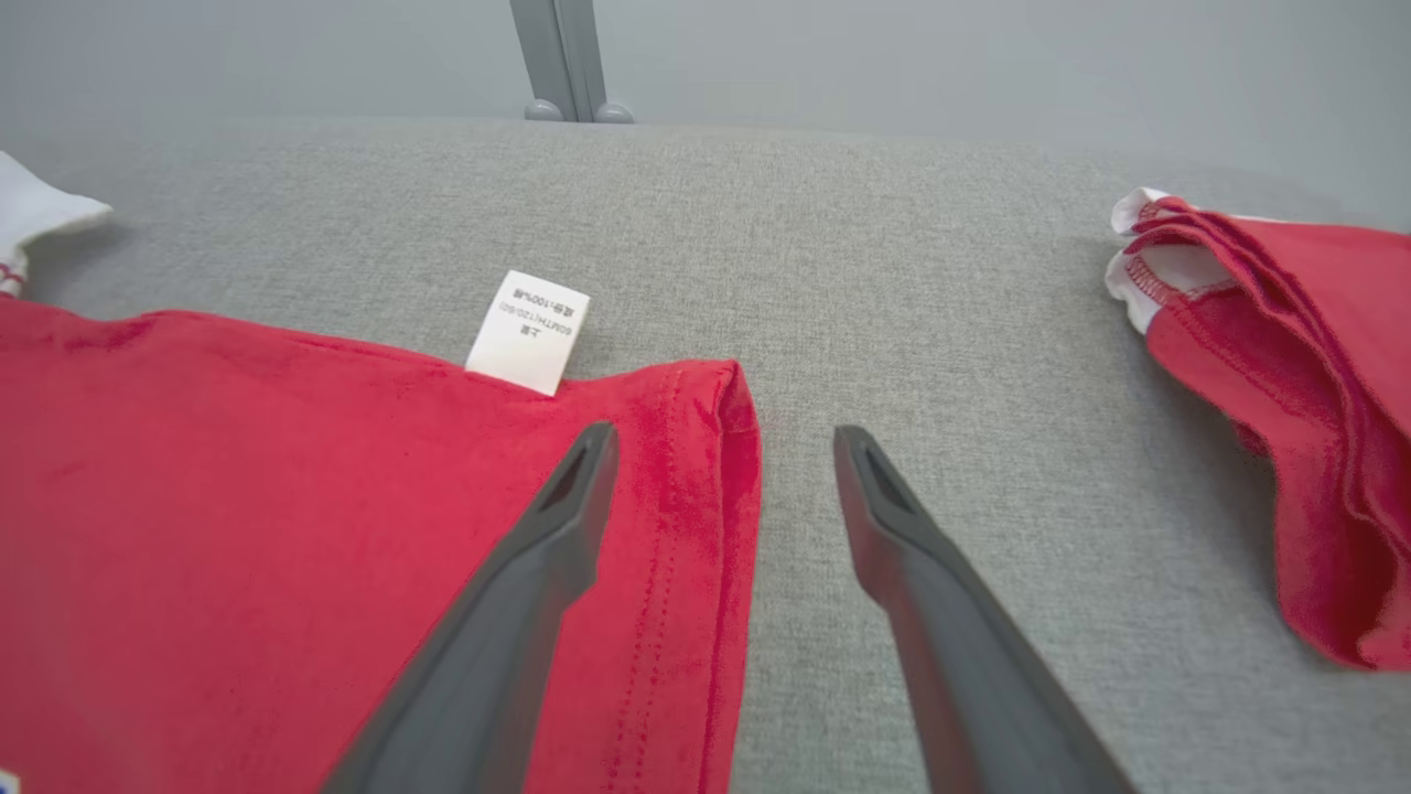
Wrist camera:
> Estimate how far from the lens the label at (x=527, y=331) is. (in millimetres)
157 mm
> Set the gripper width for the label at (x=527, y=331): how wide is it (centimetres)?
2.6 cm
